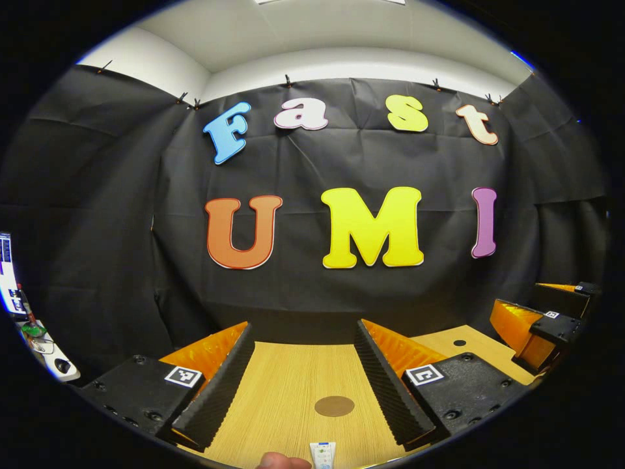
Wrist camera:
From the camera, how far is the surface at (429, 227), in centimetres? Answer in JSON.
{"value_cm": 65.8}
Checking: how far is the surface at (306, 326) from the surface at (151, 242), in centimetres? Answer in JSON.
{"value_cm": 71.5}
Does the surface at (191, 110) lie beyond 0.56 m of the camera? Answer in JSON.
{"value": true}
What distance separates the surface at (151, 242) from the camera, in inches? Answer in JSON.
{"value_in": 26.2}
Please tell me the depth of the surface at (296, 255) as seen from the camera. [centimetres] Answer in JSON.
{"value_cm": 68.3}
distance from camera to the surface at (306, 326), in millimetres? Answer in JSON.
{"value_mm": 651}
